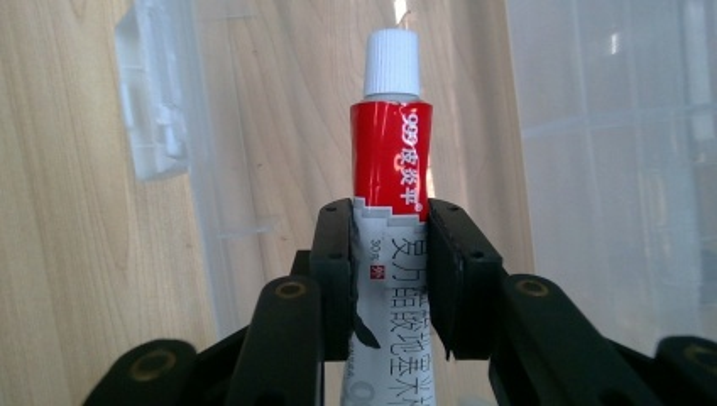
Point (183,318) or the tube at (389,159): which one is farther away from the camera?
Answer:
Point (183,318)
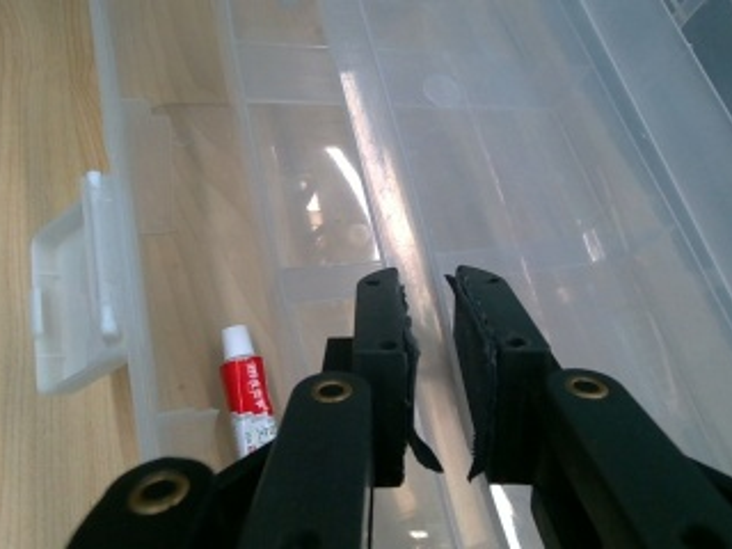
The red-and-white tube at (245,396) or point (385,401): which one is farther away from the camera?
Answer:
The red-and-white tube at (245,396)
